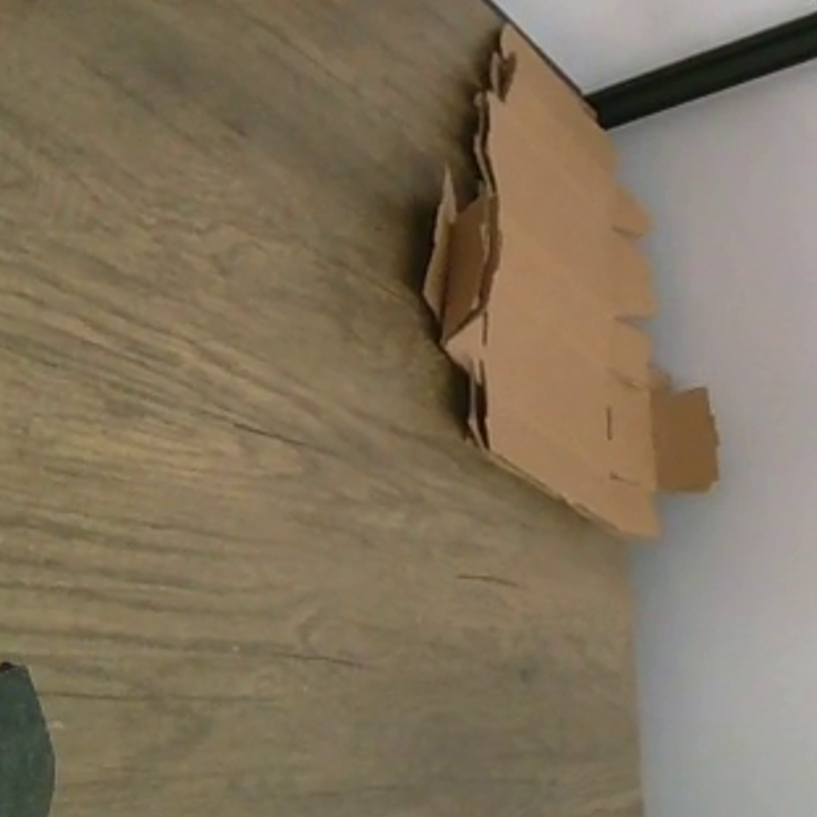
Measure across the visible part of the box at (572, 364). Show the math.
True size ≈ 33.7 cm
Opposite edges: (482, 99), (630, 535)
Size in the image = √((630 - 482)² + (535 - 99)²) = 460 px
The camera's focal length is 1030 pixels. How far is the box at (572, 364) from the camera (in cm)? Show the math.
Depth = focal length × true size / size in the image = 1030 × 33.7 / 460 = 75.5 cm
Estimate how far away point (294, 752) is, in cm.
47.2
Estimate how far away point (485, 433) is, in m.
0.631
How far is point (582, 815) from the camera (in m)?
0.677
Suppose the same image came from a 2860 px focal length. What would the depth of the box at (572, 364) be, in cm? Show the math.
Depth = focal length × true size / size in the image = 2860 × 33.7 / 460 = 209.5 cm
